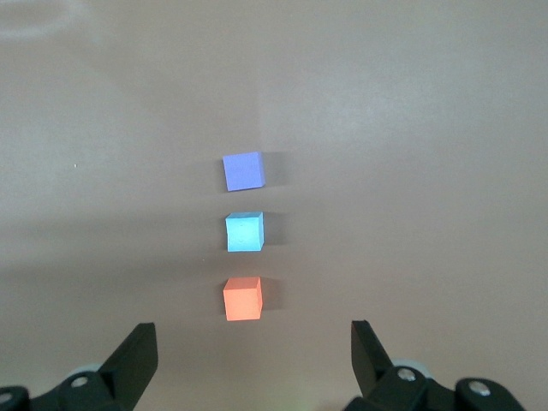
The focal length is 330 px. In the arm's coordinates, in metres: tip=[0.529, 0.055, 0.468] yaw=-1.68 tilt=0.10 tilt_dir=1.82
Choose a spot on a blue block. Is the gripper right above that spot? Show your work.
Blue block: at (244, 226)
Spot straight below the gripper: (290, 201)
Gap right in the picture ≈ -0.078 m
Gap up in the picture ≈ -0.037 m
Picture right, in the arm's axes = (cos(yaw), sin(yaw)) = (cos(-1.68), sin(-1.68)) = (-0.109, -0.994)
Picture up, in the arm's axes = (-sin(yaw), cos(yaw)) = (0.994, -0.109)
Move = gap right × picture right + gap up × picture up = -0.078 × (-0.109, -0.994) + (-0.037) × (0.994, -0.109) = (-0.028, 0.082) m
New position = tip + move = (0.529, 0.055) + (-0.028, 0.082) = (0.501, 0.137) m
Length of the move = √((-0.028)² + 0.082²) = 0.087 m
Lined up (within 0.02 m)? 0.087 ≥ 0.02, so no
